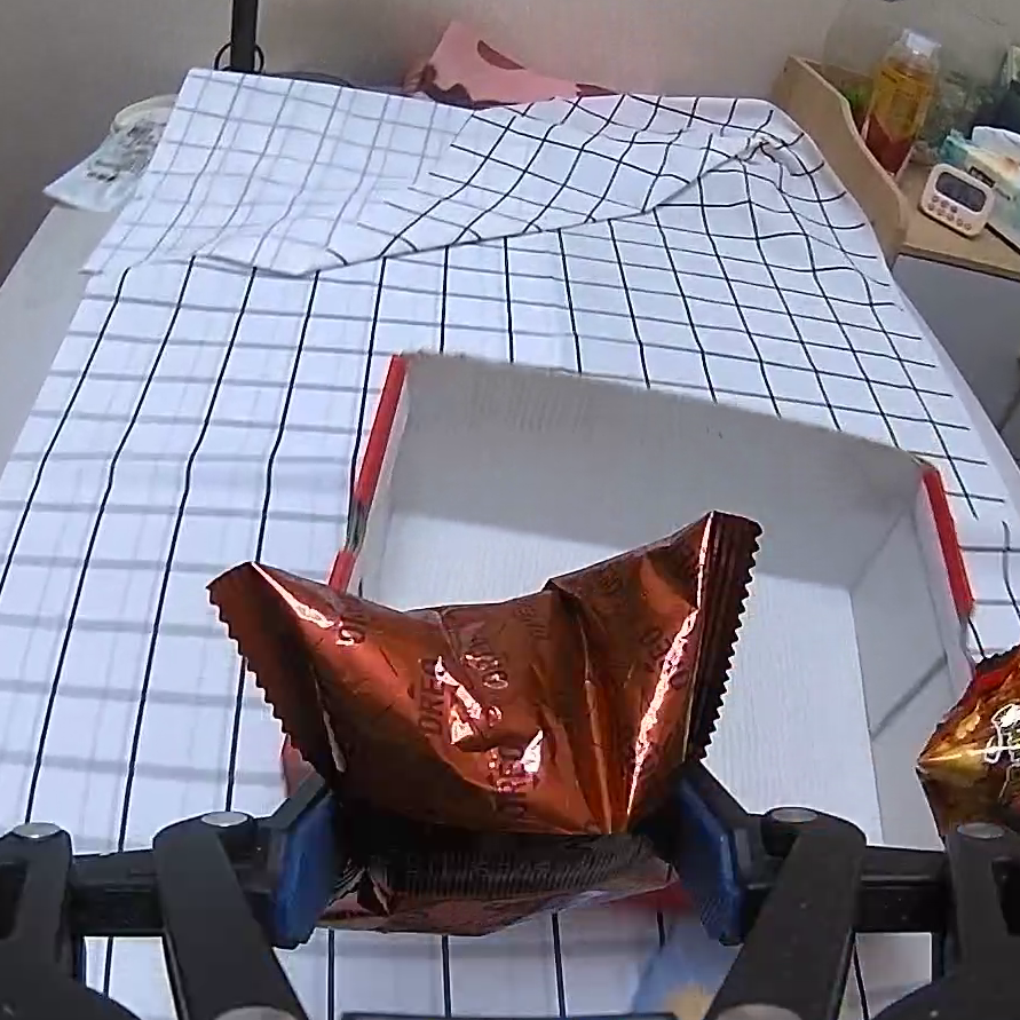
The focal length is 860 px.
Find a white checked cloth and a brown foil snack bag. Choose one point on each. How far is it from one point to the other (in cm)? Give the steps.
White checked cloth: at (679, 245), depth ≈ 70.9 cm
Brown foil snack bag: at (495, 751), depth ≈ 12.1 cm
Offset across the image ≈ 34.9 cm
Depth offset = 70.9 − 12.1 = 58.8 cm
Total distance = √(offset across the image² + depth offset²) = √(34.9² + 58.8²) = 68.4 cm
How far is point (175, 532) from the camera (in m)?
0.442
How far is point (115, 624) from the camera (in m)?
0.402
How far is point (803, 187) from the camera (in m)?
0.771
